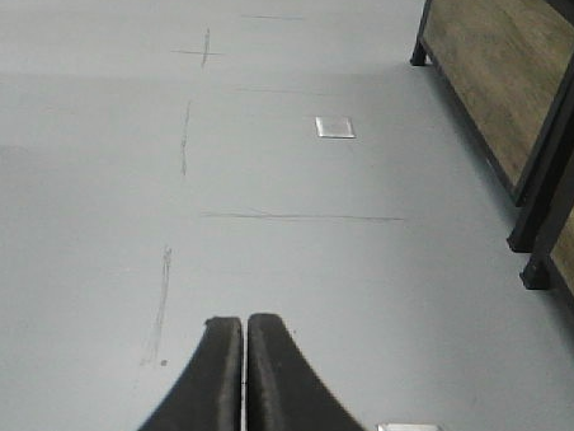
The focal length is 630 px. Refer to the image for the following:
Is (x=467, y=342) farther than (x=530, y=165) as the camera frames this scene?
No

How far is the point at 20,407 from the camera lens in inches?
44.65

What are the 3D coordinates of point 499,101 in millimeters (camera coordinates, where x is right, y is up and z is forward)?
(564, 305, 1730)

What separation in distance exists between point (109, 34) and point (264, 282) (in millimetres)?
1506

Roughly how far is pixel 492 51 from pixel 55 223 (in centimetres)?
125.3

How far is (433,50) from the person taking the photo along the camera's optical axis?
7.396 ft

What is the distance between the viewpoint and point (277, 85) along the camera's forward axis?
88.37 inches

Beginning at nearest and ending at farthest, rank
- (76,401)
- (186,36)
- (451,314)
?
(76,401), (451,314), (186,36)

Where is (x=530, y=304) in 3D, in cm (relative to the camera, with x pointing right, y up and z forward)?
(54.6, -20.1, 147.9)

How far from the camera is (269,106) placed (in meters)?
2.122

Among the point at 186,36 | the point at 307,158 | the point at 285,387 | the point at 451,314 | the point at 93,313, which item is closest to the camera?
the point at 285,387

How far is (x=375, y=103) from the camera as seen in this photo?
2190 mm

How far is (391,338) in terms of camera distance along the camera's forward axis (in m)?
1.357

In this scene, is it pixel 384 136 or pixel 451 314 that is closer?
pixel 451 314

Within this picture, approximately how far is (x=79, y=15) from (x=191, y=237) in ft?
5.011

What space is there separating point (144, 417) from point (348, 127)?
3.961 feet

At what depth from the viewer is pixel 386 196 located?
1.764 metres

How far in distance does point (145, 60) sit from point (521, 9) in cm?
131.5

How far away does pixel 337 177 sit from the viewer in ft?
5.959

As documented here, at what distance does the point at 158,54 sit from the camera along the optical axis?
7.796 ft

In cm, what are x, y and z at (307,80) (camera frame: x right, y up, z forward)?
(7.5, 48.9, 229.0)

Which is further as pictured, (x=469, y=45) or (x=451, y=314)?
(x=469, y=45)

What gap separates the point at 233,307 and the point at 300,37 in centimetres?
154.7
